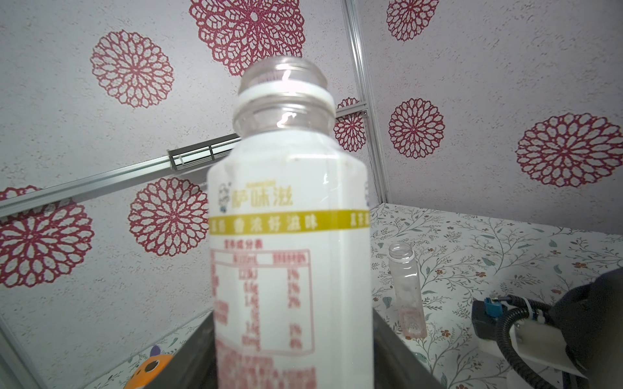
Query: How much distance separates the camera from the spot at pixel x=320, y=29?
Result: 77.0 cm
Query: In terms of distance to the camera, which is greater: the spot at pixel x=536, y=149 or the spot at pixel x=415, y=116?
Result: the spot at pixel x=415, y=116
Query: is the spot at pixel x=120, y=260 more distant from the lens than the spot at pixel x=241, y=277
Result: yes
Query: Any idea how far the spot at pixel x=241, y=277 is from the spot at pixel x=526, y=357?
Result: 32.5 cm
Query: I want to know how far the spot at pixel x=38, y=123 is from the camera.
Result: 47.2 cm
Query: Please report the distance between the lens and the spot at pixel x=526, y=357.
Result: 22.1 cm
